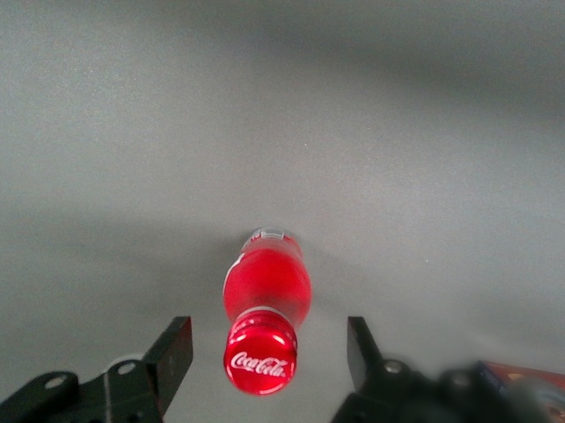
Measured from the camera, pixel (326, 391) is twelve inches away.
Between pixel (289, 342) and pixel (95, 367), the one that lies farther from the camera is pixel (95, 367).
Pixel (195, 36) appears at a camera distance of eleven inches.
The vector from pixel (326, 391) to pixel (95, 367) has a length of eight inches.
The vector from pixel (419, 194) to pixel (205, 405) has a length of ten inches.
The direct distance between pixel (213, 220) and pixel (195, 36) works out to six inches.
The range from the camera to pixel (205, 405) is twelve inches.
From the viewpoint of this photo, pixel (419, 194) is twelve inches away.
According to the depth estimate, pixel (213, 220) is eleven inches from the camera.
